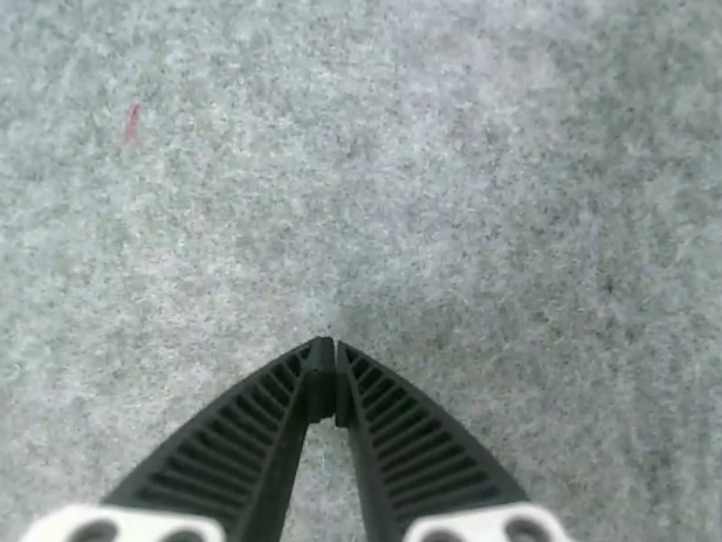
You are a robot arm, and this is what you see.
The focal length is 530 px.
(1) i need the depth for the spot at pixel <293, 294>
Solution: The camera sees the spot at pixel <293, 294> at a depth of 0.141 m.
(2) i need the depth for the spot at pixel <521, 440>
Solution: The camera sees the spot at pixel <521, 440> at a depth of 0.132 m.
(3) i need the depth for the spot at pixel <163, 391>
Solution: The camera sees the spot at pixel <163, 391> at a depth of 0.141 m.
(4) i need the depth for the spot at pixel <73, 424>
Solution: The camera sees the spot at pixel <73, 424> at a depth of 0.142 m.
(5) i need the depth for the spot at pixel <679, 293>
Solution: The camera sees the spot at pixel <679, 293> at a depth of 0.136 m.
